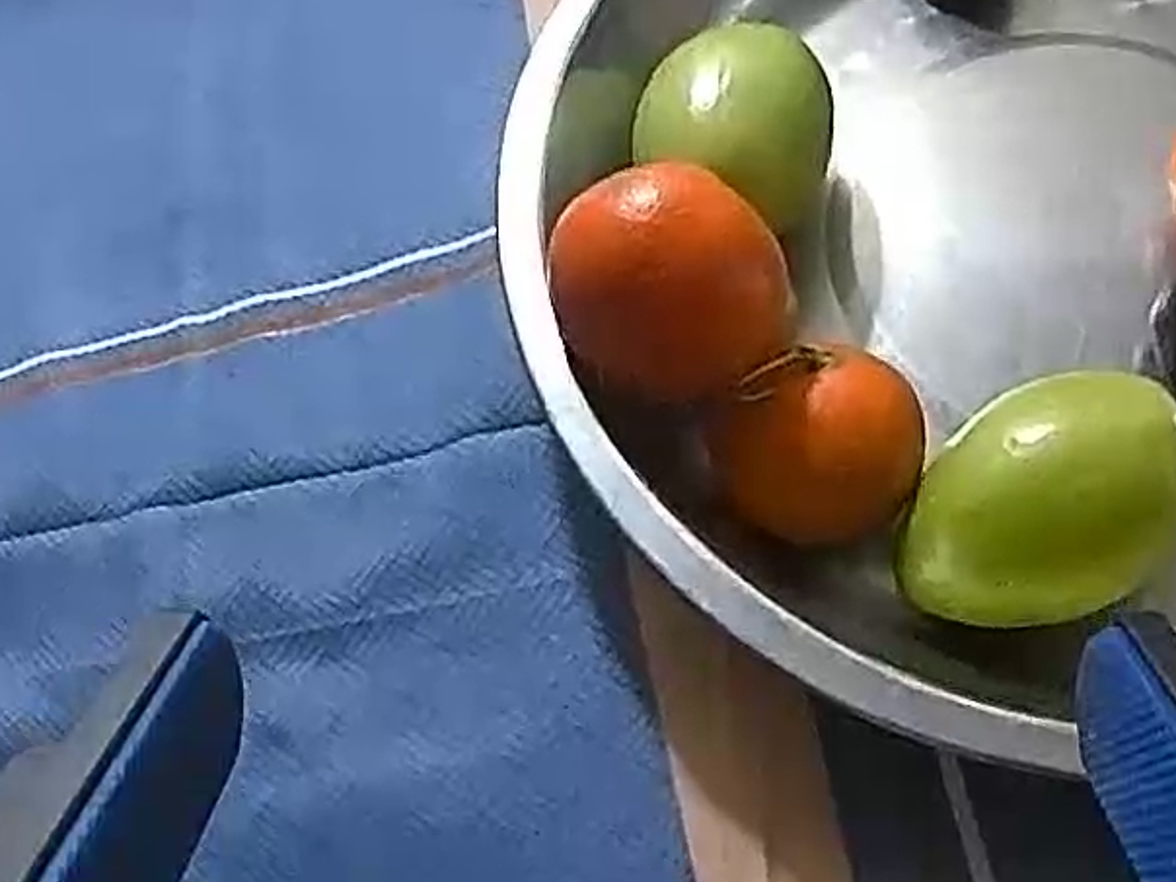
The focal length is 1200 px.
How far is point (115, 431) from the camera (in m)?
0.241
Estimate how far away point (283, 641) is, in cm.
21.1
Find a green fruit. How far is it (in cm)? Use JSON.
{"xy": [1062, 491], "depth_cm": 17.2}
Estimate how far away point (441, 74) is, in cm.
27.9
